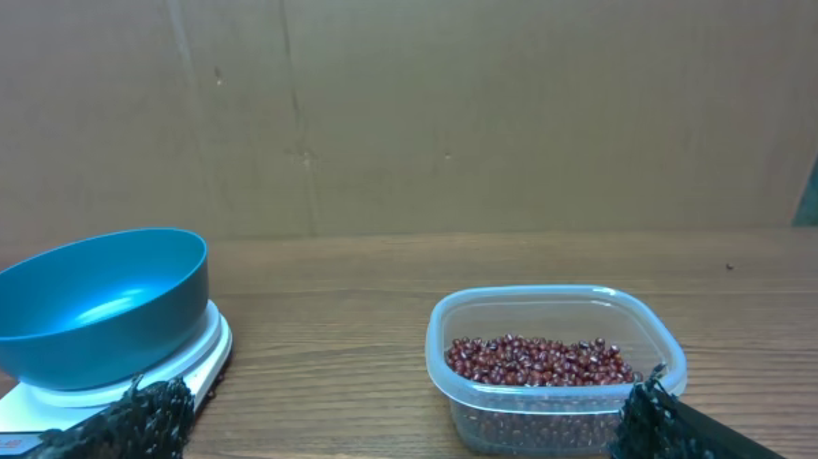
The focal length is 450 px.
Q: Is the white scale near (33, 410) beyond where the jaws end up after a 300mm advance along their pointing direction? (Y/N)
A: N
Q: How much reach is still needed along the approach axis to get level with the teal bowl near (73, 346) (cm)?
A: Around 15.6cm
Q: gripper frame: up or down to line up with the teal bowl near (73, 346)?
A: Down
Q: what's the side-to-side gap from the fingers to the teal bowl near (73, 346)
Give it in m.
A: Left: 0.218m
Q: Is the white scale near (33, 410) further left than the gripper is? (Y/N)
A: Y
